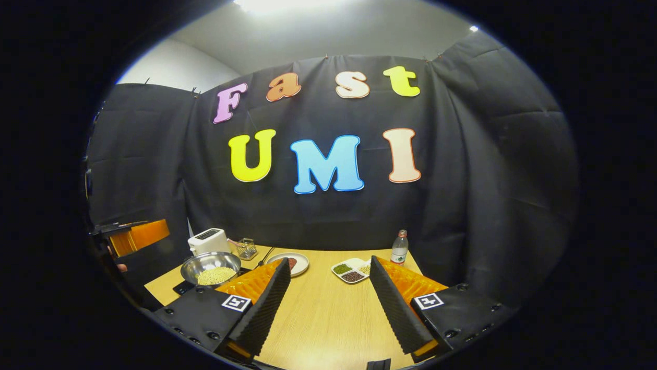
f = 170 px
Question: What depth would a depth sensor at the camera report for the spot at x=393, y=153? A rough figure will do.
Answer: 76cm.

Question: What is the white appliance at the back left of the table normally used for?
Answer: It is normally used for toasting slices of bread.

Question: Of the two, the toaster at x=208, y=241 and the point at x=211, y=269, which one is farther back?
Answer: The toaster.

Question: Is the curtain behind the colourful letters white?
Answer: No, the curtain behind the letters is black.

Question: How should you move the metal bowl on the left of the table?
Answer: Grip it firmly by the rim and keep it level so its contents don't spill.

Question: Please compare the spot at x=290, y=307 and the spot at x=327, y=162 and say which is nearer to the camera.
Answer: The spot at x=290, y=307.

